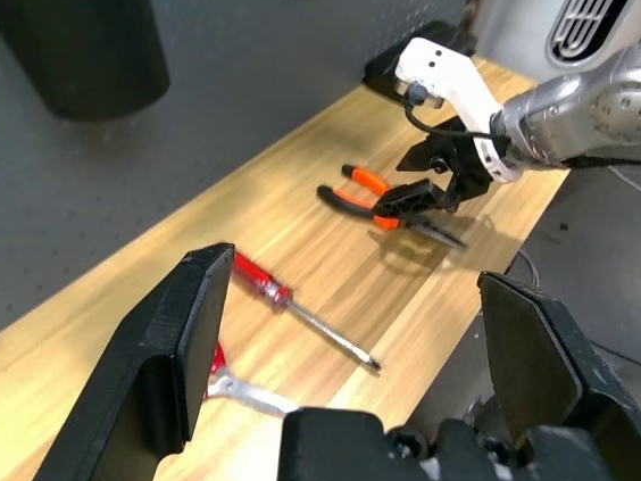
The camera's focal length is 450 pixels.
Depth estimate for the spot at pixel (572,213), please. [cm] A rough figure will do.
It's about 124 cm away.
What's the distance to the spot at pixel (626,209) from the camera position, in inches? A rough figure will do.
Close to 49 in.
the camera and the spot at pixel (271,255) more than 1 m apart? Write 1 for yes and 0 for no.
0
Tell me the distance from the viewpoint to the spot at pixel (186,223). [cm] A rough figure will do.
Depth: 45 cm.
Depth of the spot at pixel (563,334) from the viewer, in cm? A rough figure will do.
Estimated at 9 cm.
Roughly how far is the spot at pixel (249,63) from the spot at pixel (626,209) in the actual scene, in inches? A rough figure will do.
About 49 in, straight-line.
